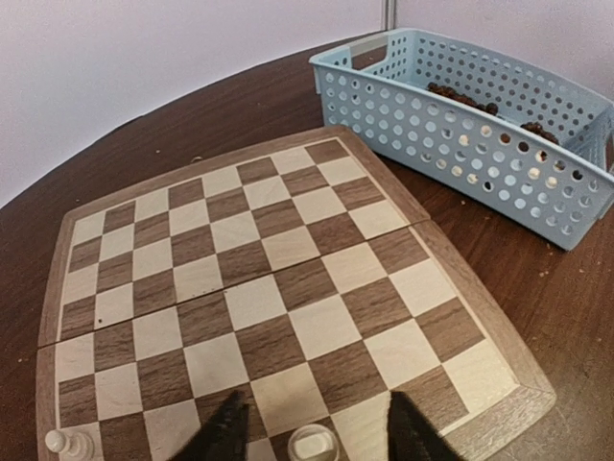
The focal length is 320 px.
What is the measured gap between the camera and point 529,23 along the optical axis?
447 millimetres

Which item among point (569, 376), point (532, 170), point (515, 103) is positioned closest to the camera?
point (569, 376)

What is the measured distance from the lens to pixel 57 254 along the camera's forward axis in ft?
0.691

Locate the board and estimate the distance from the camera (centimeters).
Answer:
(288, 279), 18.6 centimeters

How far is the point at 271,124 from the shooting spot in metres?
0.355

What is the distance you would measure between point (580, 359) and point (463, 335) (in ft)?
0.338

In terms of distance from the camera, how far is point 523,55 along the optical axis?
0.500 m

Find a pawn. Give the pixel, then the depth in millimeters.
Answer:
(69, 444), 118 millimeters

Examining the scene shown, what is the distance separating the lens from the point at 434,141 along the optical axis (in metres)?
0.242

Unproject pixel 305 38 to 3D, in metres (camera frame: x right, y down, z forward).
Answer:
(-0.021, -0.406, 0.568)

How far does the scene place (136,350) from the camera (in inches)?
6.23

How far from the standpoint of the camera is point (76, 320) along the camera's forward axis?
171 mm

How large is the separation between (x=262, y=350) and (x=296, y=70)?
45.3 centimetres

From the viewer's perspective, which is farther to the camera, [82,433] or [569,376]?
[569,376]

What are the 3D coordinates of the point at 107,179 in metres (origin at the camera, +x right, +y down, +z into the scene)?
(-0.240, -0.070, 0.316)

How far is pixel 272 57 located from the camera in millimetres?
544

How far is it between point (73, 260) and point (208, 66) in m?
0.409

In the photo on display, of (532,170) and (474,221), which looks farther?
(474,221)

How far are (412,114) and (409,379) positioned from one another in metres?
0.196
